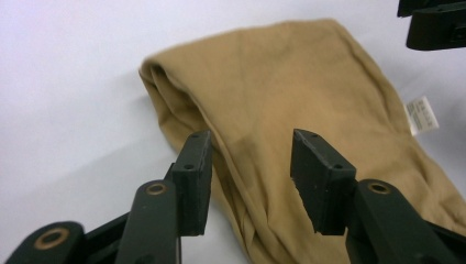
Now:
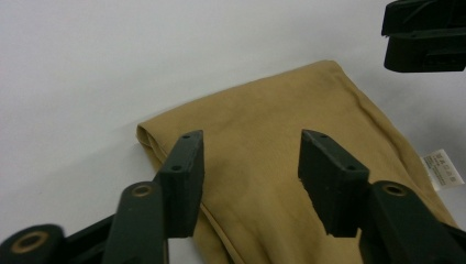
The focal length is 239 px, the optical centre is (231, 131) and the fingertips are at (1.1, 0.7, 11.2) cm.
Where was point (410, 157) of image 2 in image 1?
[394, 105]
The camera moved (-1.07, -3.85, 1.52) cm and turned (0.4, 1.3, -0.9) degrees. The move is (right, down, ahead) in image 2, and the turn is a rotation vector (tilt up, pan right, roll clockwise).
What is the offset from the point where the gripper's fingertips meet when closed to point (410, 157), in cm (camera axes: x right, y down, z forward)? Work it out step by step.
Same point in image 1: (394, 105)
Lens distortion: small
Without the rotation = (394, 105) rotated by (-0.4, -1.3, 0.9) degrees = (386, 110)
Shift in y = 110 − 157 = -47 px
Pixels from centre = 110 − 131 = -21 px
Depth = (focal length × move down − pixels from centre × move ahead) ÷ shift = (239 × (-3.85) − (-21) × 1.52) ÷ (-47) = (-920.15 − (-31.92)) ÷ (-47) = -888.23 ÷ (-47) = 18.9 cm
Right of the camera ≈ 14.3 cm
Down from the camera ≈ 2.1 cm
Offset = (right, down, depth) − fingertips = (14.3, 2.1, 18.9) − (1.1, 0.7, 11.2) = (13.2, 1.4, 7.7) cm
Would the fingertips close on that exact spot? no
